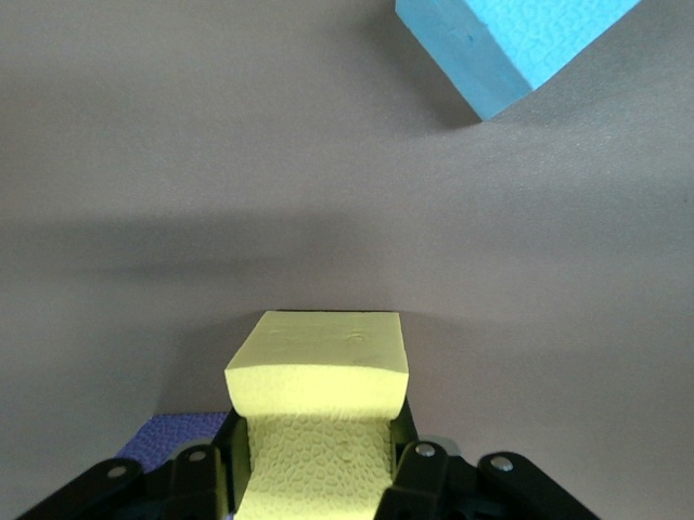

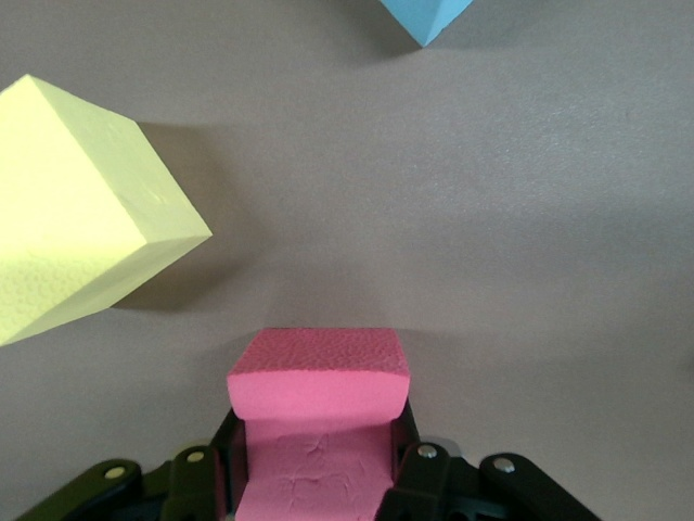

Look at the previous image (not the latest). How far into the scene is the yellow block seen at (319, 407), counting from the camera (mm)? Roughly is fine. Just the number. 131
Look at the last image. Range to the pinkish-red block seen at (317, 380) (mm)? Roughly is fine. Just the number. 130
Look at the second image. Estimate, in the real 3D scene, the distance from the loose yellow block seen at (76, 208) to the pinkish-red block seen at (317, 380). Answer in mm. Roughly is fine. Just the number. 89
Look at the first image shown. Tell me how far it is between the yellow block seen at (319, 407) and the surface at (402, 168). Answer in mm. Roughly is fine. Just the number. 107
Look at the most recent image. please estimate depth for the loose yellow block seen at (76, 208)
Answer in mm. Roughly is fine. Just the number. 125
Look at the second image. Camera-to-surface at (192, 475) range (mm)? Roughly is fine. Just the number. 105
